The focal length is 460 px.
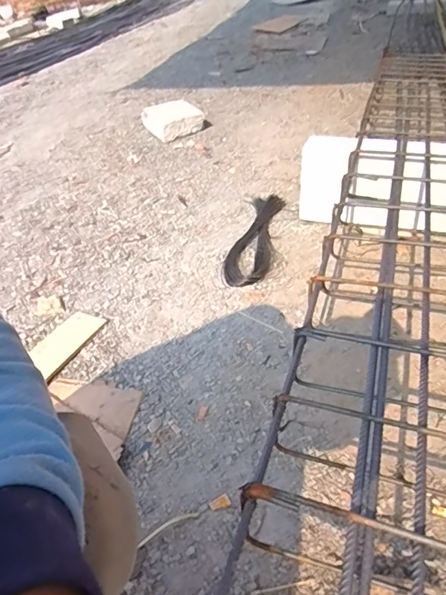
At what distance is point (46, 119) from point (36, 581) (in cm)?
231.6

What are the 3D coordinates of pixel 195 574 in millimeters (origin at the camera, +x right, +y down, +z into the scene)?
(-36, 358, 594)

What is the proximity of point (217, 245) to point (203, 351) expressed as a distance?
38.2cm

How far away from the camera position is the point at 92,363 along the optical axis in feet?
2.962

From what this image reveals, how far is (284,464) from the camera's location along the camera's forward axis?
2.309 ft

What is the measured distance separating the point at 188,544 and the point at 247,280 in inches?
23.11

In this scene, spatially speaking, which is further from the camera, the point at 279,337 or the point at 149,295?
the point at 149,295

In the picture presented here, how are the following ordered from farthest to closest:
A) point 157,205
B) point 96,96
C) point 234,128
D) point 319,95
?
point 96,96
point 319,95
point 234,128
point 157,205

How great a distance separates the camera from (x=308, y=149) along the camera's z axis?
122.6cm

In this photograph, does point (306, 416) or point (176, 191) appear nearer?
point (306, 416)

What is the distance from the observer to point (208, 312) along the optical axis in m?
0.991

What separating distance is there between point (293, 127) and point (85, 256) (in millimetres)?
1051

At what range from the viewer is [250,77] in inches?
96.47

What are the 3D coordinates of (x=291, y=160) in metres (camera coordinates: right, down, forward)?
(0.238, -0.475, 1.593)

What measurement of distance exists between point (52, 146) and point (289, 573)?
1754 mm

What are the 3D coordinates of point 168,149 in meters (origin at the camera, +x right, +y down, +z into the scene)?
(-0.205, -0.559, 1.737)

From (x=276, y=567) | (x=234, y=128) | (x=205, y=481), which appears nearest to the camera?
(x=276, y=567)

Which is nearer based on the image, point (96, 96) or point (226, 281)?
point (226, 281)

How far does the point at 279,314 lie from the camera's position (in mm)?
975

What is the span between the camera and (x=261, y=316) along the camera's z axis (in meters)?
0.971

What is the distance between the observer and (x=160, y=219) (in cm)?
133.2

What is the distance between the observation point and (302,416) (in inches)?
30.22

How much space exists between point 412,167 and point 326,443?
0.697 metres
